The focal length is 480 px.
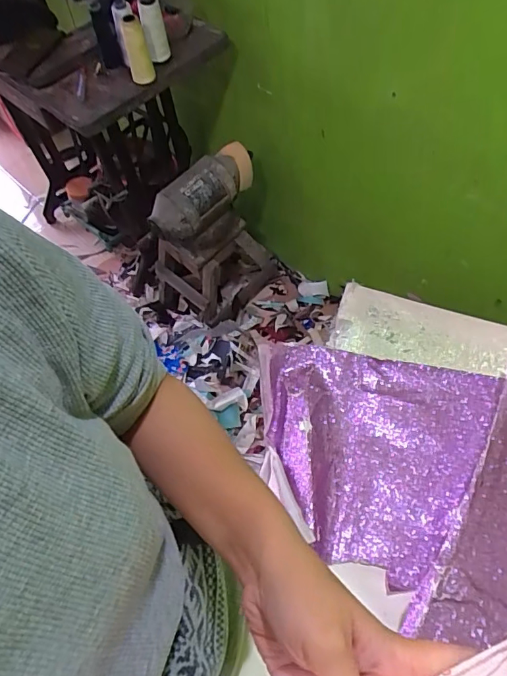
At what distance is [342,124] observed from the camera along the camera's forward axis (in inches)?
45.42

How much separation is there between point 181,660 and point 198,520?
4.63 inches

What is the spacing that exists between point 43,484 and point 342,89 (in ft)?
3.476

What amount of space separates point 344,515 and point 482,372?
0.240 metres

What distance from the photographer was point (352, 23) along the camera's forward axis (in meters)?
0.825

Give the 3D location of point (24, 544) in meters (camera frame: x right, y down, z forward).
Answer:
(-0.103, 0.093, 0.215)

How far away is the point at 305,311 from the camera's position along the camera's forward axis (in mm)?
1517

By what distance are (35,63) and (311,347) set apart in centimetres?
99.1

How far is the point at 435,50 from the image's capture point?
0.807 m

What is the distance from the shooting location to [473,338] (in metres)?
0.604

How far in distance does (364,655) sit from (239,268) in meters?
1.476

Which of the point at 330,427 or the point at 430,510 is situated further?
the point at 330,427

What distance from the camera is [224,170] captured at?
1.159 m

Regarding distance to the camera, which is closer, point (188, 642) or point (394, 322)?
point (188, 642)

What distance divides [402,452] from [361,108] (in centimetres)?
82.8

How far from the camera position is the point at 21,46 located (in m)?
1.090

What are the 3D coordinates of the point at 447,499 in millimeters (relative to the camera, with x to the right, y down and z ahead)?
(209, 174, 514)

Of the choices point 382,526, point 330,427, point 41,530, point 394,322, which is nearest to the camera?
point 41,530

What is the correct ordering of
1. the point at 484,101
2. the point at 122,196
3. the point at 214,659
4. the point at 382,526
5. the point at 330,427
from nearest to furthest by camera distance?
1. the point at 214,659
2. the point at 382,526
3. the point at 330,427
4. the point at 484,101
5. the point at 122,196

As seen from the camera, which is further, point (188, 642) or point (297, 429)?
point (297, 429)

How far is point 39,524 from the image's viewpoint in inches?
8.63

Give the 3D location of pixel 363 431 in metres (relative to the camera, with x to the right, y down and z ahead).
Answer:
(0.130, 0.110, 0.563)

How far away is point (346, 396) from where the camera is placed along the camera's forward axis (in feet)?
1.918
